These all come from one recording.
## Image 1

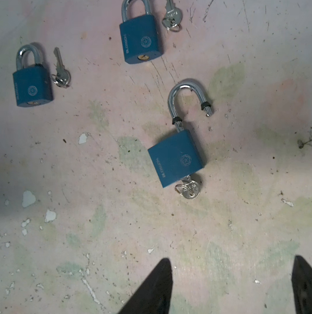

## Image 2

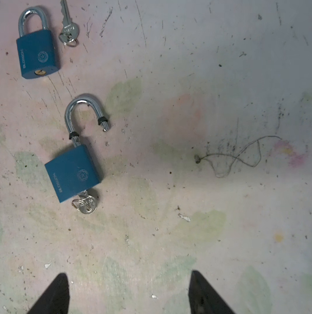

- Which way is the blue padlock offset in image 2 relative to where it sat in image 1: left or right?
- left
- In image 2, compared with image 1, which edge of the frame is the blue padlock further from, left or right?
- right
